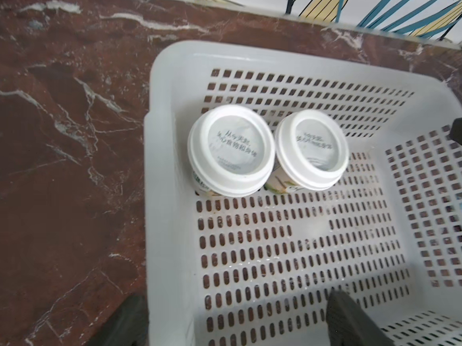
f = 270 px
Operator: How far are the fingers' ends from the basket at (165, 244)? Give it in cm. Digits only.
Robot: 6.5
